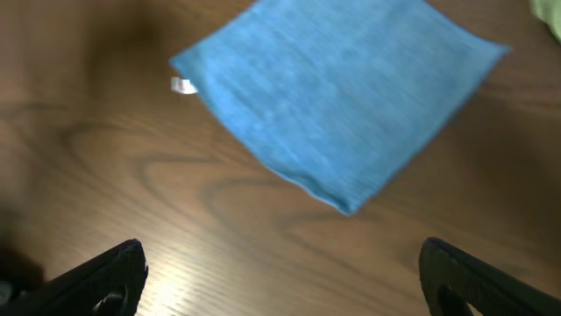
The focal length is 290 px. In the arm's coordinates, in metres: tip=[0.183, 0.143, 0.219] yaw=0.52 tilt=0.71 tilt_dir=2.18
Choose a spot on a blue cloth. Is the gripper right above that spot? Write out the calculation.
Blue cloth: pixel (334, 79)
Where the gripper would land: (293, 245)
Offset right in the picture ≈ 0.053 m
Offset up in the picture ≈ 0.201 m
Picture right, in the arm's axes = (cos(yaw), sin(yaw)) = (cos(0.52), sin(0.52)) = (0.868, 0.497)
Picture up, in the arm's axes = (-sin(yaw), cos(yaw)) = (-0.497, 0.868)
Move = offset right × picture right + offset up × picture up = 0.053 × (0.868, 0.497) + 0.201 × (-0.497, 0.868) = (-0.054, 0.201) m
Goal = tip + move = (0.183, 0.143) + (-0.054, 0.201) = (0.129, 0.344) m
Distance to move = √((-0.054)² + 0.201²) = 0.208 m
Lined up (within 0.02 m)? 0.208 ≥ 0.02, so no
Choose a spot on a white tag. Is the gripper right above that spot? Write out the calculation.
White tag: pixel (181, 86)
Where the gripper would land: (293, 245)
Offset right in the picture ≈ -0.145 m
Offset up in the picture ≈ 0.198 m
Picture right, in the arm's axes = (cos(yaw), sin(yaw)) = (cos(0.52), sin(0.52)) = (0.868, 0.497)
Picture up, in the arm's axes = (-sin(yaw), cos(yaw)) = (-0.497, 0.868)
Move = offset right × picture right + offset up × picture up = -0.145 × (0.868, 0.497) + 0.198 × (-0.497, 0.868) = (-0.224, 0.100) m
Goal = tip + move = (0.183, 0.143) + (-0.224, 0.100) = (-0.041, 0.243) m
Distance to move = √((-0.224)² + 0.100²) = 0.245 m
Lined up (within 0.02 m)? 0.245 ≥ 0.02, so no
